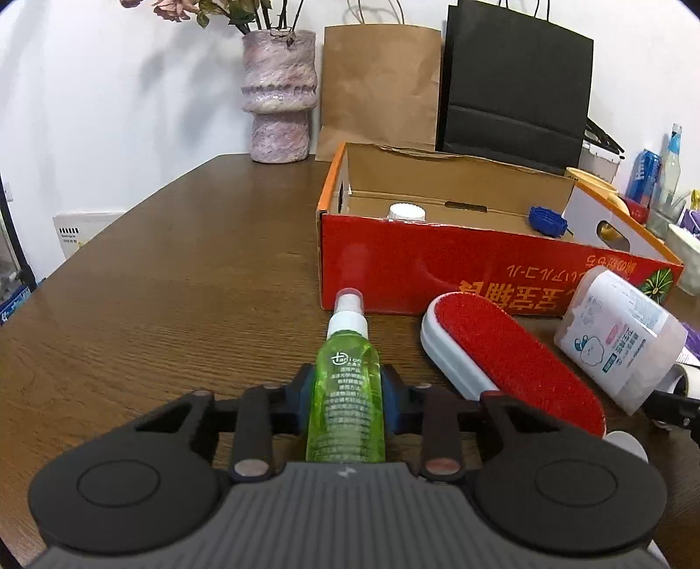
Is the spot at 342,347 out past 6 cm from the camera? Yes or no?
Yes

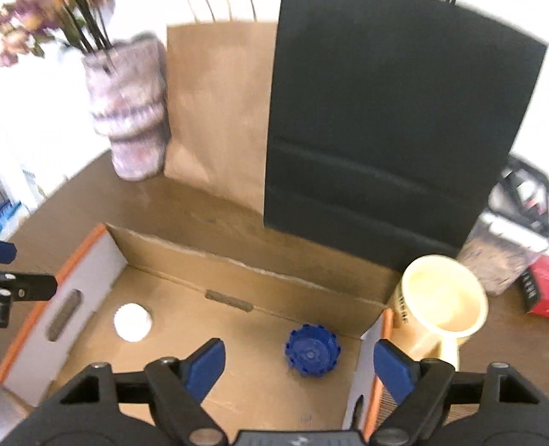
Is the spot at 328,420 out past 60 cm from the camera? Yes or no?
No

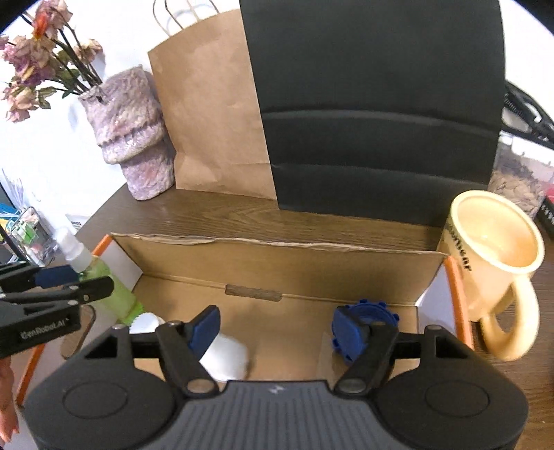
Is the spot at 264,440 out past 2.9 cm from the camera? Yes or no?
Yes

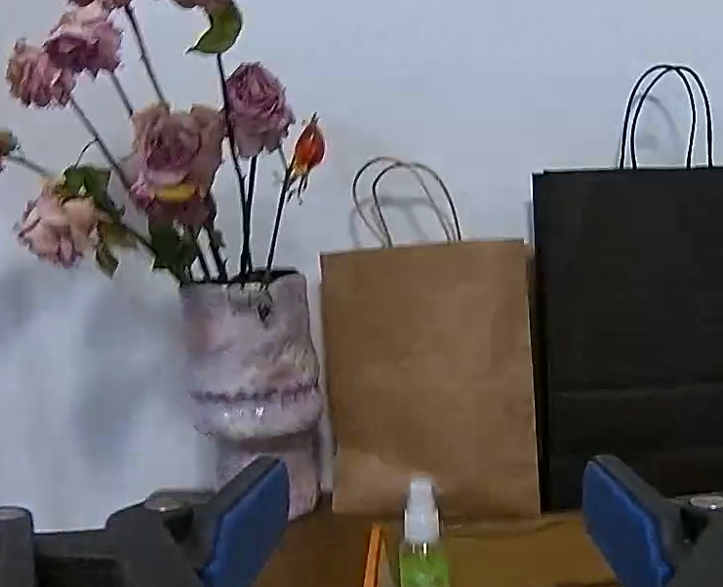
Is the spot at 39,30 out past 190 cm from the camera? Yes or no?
No

